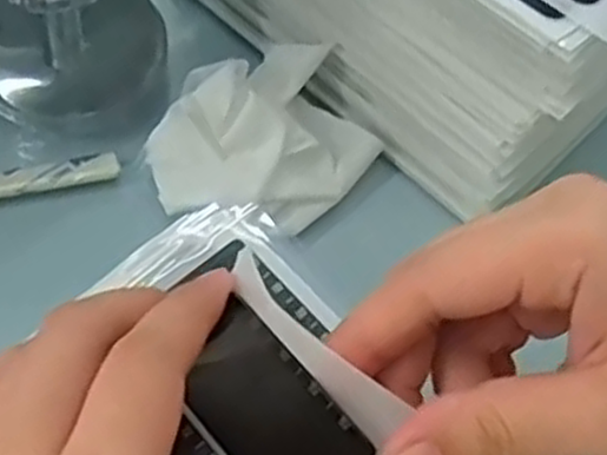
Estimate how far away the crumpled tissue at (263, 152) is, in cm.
36.1
